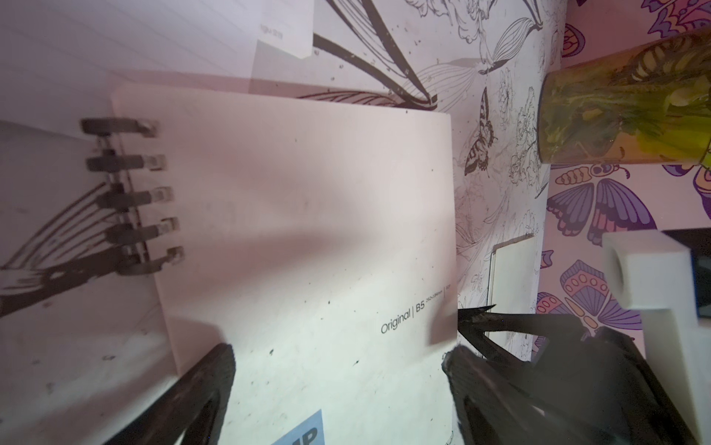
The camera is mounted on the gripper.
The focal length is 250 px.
> Where does the spiral notebook at column 292, row 200 sit, left or right, with respect to the gripper? Format: JSON
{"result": "left"}
> how much further does the gripper need to advance to be level with the spiral notebook at column 292, row 200
Report lengths in millimetres. Format: JSON
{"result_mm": 36}
